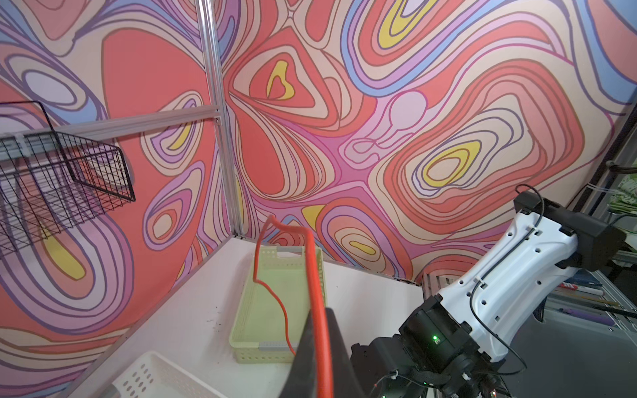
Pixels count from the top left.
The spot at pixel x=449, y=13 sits 47.1 cm from the camera.
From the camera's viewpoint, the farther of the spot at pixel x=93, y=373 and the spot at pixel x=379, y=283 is the spot at pixel x=379, y=283.
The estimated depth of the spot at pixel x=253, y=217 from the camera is 90.4 cm.
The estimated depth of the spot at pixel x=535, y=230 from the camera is 32.0 cm.
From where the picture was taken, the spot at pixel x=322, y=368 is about 6.4 cm away.
